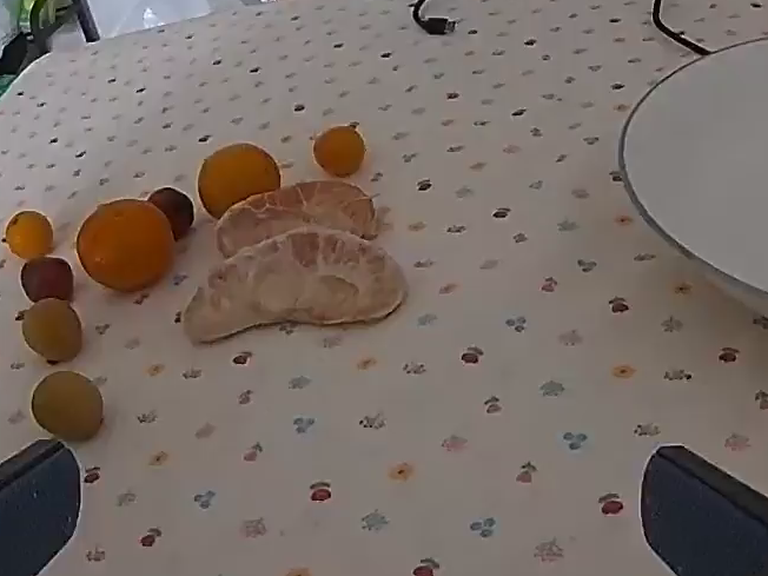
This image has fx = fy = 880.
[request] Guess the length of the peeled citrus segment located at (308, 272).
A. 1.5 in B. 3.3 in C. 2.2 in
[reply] B.
